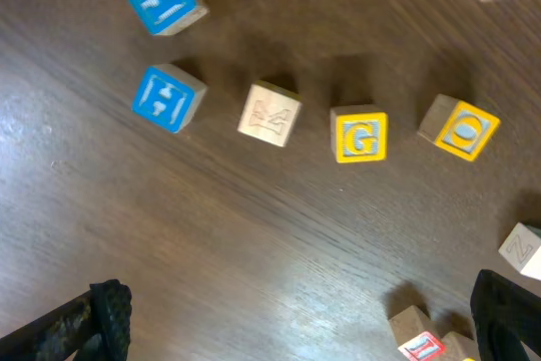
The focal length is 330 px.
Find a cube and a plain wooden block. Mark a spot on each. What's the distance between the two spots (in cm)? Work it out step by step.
Cube: pixel (538, 256), depth ≈ 23.9 cm
Plain wooden block: pixel (274, 105), depth ≈ 19.4 cm
Gap in the image plane ≈ 21.8 cm
Depth gap = 23.9 − 19.4 = 4.5 cm
Distance = √(gap in the image plane² + depth gap²) = √(21.8² + 4.5²) = 22.3 cm
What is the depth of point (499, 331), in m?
0.08
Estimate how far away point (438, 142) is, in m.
0.20
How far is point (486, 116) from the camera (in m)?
0.20
